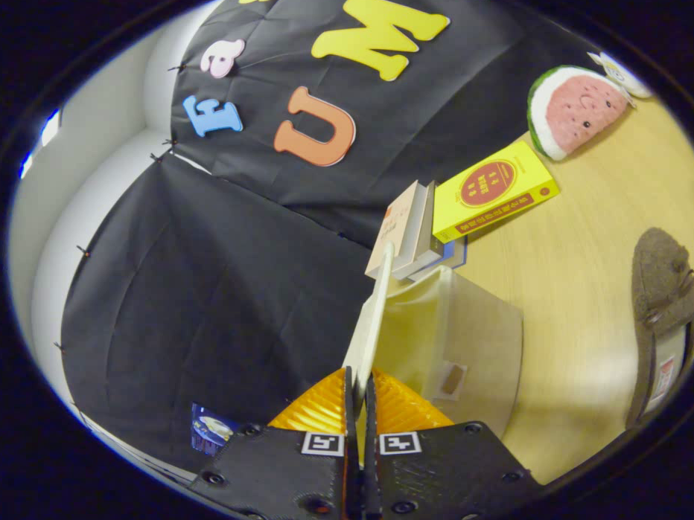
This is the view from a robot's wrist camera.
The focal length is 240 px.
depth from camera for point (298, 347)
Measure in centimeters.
104.8 centimeters
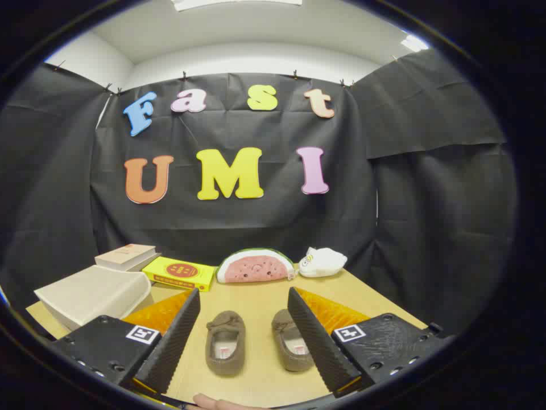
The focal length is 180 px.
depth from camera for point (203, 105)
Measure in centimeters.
94.6 centimeters
